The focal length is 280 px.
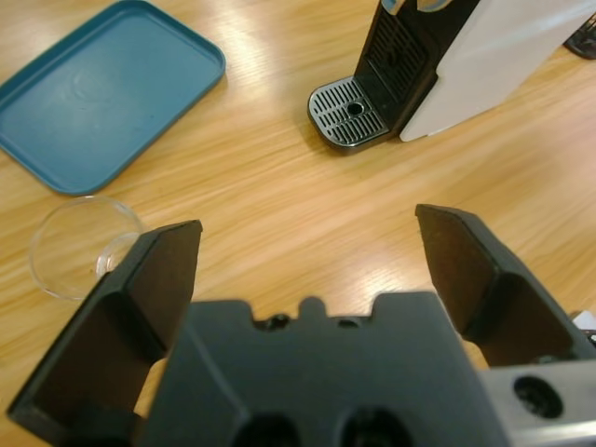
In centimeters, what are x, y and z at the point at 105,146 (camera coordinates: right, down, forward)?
(-20.7, -9.9, 28.7)

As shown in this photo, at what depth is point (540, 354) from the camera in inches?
2.48

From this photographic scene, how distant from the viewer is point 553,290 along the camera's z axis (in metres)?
0.32

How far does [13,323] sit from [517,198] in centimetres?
55.2

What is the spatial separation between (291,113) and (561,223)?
14.44 inches

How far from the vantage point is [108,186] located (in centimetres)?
27.9

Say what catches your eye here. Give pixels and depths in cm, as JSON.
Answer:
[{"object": "cup", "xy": [82, 247], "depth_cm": 26.1}]

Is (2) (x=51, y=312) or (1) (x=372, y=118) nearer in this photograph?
(2) (x=51, y=312)

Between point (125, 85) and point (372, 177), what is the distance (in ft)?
0.98

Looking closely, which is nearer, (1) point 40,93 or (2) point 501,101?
(1) point 40,93

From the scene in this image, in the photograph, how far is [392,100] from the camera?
11.49 inches

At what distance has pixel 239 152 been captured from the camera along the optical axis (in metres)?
0.31

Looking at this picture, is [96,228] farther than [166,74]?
No

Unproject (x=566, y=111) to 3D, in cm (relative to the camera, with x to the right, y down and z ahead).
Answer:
(39.4, -19.6, 40.3)

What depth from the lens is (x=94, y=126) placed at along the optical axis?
11.46 inches

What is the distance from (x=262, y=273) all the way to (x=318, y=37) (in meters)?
0.33

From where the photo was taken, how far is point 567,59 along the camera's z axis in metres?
0.44

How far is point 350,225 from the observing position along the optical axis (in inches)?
12.03
